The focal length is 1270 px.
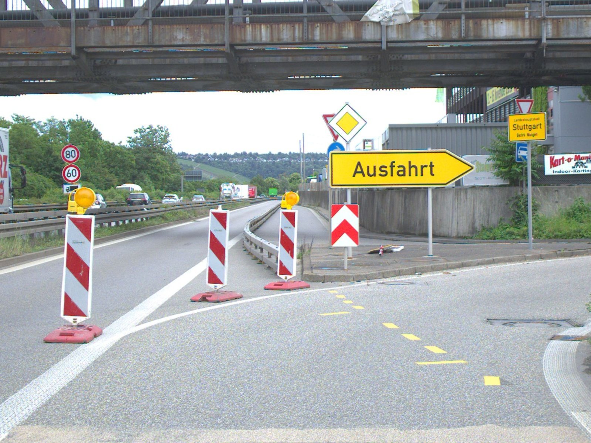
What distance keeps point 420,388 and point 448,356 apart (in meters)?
2.04

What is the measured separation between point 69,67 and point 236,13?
6.82m

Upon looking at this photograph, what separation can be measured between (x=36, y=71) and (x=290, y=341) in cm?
3253

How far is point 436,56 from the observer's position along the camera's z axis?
146ft

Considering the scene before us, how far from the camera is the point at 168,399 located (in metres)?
9.50

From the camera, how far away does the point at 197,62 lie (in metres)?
45.3

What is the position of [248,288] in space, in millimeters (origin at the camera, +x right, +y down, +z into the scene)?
(-743, 1069, 20185)

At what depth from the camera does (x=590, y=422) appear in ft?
28.3

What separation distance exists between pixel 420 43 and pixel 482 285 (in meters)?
20.7

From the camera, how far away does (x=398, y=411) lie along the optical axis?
9.03 metres

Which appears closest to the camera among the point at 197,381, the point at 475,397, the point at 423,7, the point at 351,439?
the point at 351,439

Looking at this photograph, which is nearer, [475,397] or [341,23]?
[475,397]

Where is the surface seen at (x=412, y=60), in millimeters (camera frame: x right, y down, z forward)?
(3919, -5377, 42445)

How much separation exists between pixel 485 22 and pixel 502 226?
6420 mm

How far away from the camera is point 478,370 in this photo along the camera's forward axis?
1114cm

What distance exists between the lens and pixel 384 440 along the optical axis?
26.1 feet

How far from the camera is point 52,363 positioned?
11.4 m

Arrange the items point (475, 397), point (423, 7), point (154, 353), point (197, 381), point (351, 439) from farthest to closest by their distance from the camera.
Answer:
point (423, 7) > point (154, 353) > point (197, 381) > point (475, 397) > point (351, 439)

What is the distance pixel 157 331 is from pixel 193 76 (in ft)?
98.9

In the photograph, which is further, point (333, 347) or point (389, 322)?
point (389, 322)

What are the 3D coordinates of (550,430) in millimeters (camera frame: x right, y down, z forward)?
(1693, 1383, 8412)

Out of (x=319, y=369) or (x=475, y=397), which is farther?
(x=319, y=369)

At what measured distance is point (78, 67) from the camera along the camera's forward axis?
1717 inches
